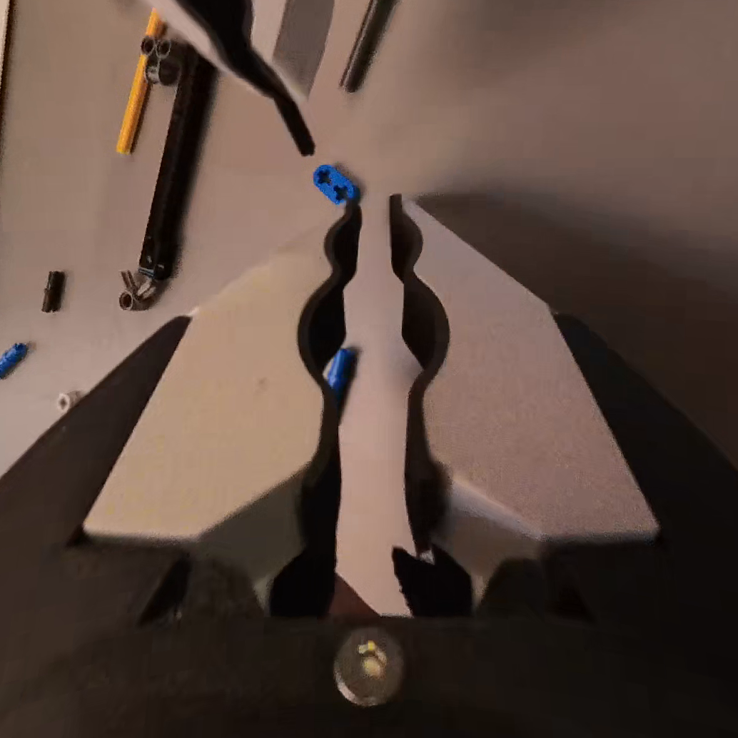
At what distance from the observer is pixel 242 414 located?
3.15 inches

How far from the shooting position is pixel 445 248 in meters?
0.11

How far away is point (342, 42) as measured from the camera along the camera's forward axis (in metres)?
0.15

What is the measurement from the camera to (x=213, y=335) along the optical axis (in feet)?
0.30

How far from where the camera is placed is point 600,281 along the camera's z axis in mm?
131

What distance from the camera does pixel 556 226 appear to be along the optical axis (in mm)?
133

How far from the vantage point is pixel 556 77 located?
0.420 ft

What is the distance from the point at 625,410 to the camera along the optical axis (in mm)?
80

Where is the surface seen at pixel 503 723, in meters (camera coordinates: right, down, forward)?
(0.011, 0.027, 0.052)

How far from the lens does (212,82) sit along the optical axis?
0.18 m
